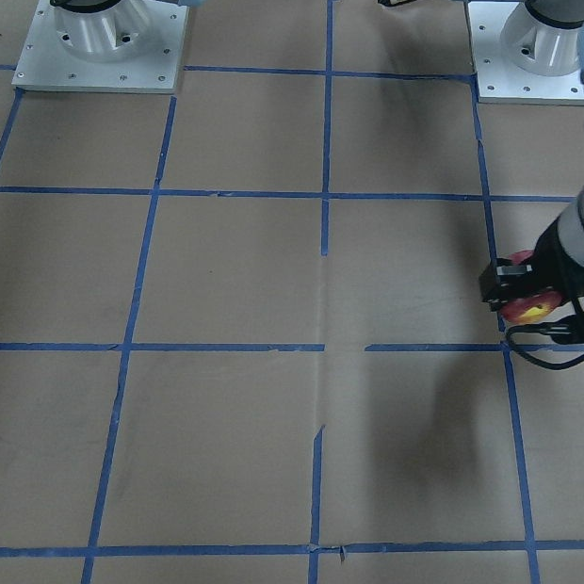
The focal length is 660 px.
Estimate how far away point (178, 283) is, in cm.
89.5
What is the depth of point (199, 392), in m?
0.820
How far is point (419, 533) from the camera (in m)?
0.746
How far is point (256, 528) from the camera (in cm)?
74.1
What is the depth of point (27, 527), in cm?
73.1
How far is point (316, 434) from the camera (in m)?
0.798
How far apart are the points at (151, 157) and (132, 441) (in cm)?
42.6
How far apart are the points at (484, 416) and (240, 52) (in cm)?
71.1
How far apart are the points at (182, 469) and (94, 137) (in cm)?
52.9
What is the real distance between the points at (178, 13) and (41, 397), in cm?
67.1
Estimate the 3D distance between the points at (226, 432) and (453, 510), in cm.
28.5
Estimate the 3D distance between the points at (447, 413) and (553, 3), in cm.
63.2
